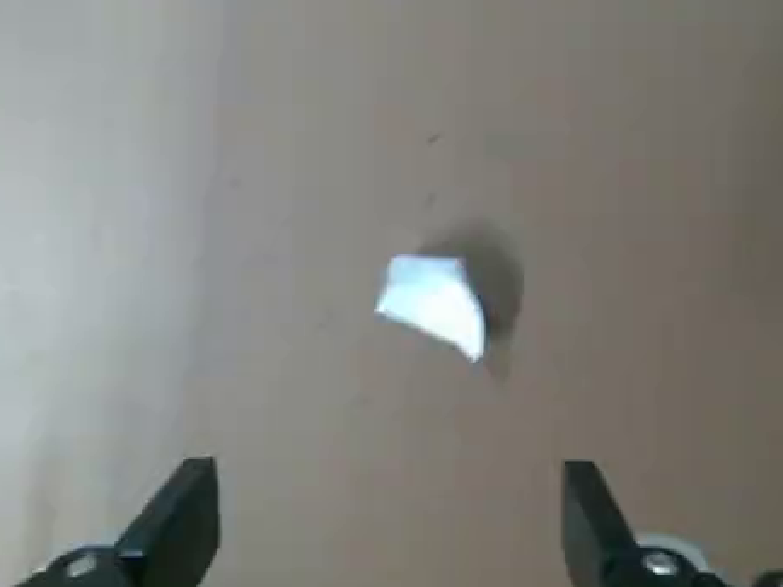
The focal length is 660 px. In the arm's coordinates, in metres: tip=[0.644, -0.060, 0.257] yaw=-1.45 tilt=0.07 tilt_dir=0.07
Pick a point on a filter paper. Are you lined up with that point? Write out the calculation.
Filter paper: at (432, 304)
Spot straight below the gripper: (416, 314)
Offset right in the image ≈ 0.010 m
Offset up in the image ≈ 0.006 m
Image right, in the arm's axes = (cos(yaw), sin(yaw)) = (cos(-1.45), sin(-1.45)) = (0.121, -0.993)
Image up, in the arm's axes = (-sin(yaw), cos(yaw)) = (0.993, 0.121)
Move = offset right × image right + offset up × image up = 0.010 × (0.121, -0.993) + 0.006 × (0.993, 0.121) = (0.007, -0.009) m
Target = tip + move = (0.644, -0.060) + (0.007, -0.009) = (0.651, -0.069) m
Length of the move = √(0.007² + (-0.009)²) = 0.011 m
Lined up (within 0.02 m)? 0.011 < 0.02, so yes
